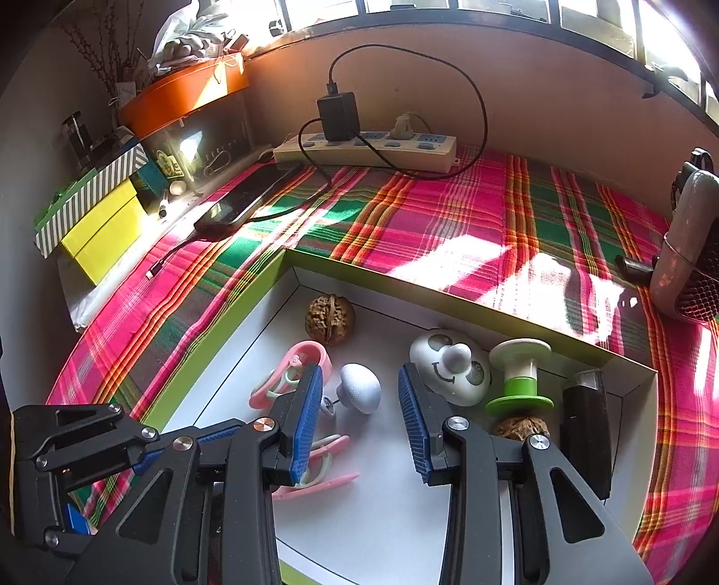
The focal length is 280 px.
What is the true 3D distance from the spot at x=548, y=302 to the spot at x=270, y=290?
18.7 centimetres
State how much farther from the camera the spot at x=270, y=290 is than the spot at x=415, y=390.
7.4 centimetres
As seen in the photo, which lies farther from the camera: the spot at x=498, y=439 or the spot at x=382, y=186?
the spot at x=382, y=186
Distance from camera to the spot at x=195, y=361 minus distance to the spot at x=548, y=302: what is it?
-2.7 centimetres
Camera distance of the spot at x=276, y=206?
28.6 centimetres
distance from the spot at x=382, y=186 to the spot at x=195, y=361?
23.9 centimetres
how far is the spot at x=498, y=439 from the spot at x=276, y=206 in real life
29.4 centimetres
